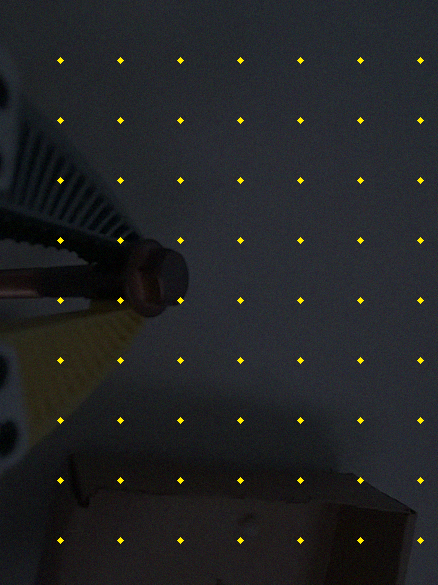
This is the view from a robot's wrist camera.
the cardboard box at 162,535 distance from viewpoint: 20.3 cm.
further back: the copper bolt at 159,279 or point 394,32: Point 394,32.
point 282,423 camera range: 24.2 cm.
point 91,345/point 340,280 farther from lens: Point 340,280.
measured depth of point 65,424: 18.4 cm.
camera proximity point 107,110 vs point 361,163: Point 107,110.
